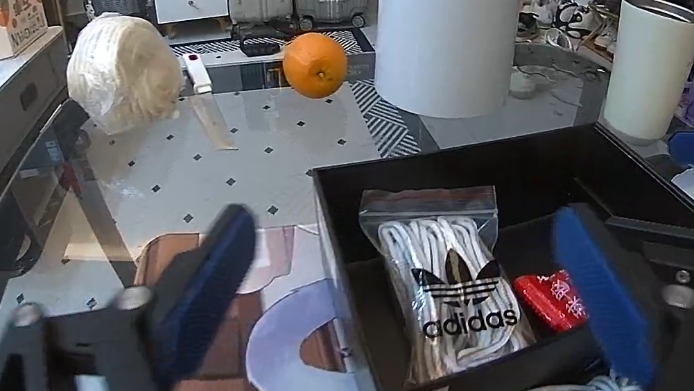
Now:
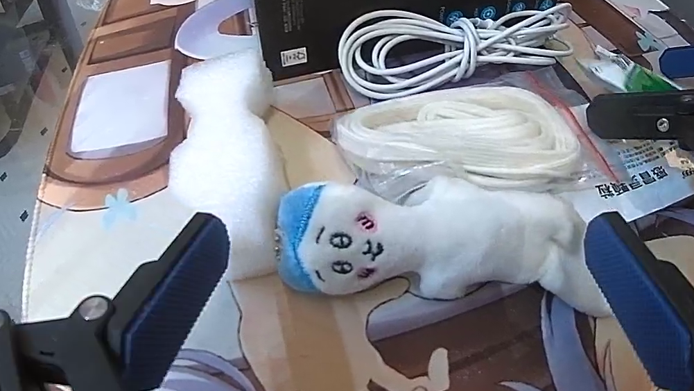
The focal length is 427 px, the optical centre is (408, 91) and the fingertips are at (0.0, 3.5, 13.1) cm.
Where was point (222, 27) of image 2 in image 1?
[305, 351]
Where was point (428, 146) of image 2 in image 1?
out of view
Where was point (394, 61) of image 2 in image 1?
out of view
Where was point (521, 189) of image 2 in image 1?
out of view
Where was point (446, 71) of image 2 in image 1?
out of view
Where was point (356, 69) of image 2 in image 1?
out of view
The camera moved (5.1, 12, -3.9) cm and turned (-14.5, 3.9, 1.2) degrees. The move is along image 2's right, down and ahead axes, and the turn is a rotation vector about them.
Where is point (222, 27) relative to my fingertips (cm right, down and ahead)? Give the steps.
In image 1: (305, 351)
Lens distortion: too large to triangulate
Depth by eye ≈ 24.1 cm
Right of the camera ≈ -11.3 cm
Down from the camera ≈ -3.9 cm
From the fingertips = (right, down, depth) − fingertips = (-11.3, -3.9, 24.1) − (0.0, 3.5, 13.1) = (-11.3, -7.4, 11.0) cm
Would the fingertips close on that exact spot? no
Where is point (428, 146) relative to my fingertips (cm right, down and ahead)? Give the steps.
In image 1: out of view, so can't triangulate
Depth by eye ≈ 14.8 cm
Right of the camera = (x − centre x) × depth ÷ focal length = (428 − 408) × 14.8 ÷ 427 = 0.7 cm
Down from the camera = (y − centre y) × depth ÷ focal length = (146 − 91) × 14.8 ÷ 427 = 1.9 cm
From the fingertips = (right, down, depth) − fingertips = (0.7, 1.9, 14.8) − (0.0, 3.5, 13.1) = (0.7, -1.6, 1.7) cm
Would the fingertips close on that exact spot? no
